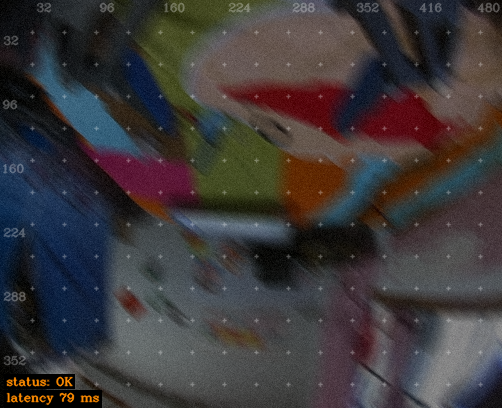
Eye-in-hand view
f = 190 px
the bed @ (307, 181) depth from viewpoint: 43.1cm.
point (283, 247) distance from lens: 190.7cm.
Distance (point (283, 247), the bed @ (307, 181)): 160.5cm.
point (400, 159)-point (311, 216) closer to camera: Point (400, 159).
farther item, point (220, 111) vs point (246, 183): Point (246, 183).
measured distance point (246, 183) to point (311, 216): 23.5cm.
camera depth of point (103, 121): 29.6cm.
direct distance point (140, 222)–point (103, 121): 148.9cm.
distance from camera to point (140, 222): 152.3cm.
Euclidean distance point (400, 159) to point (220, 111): 38.0cm.
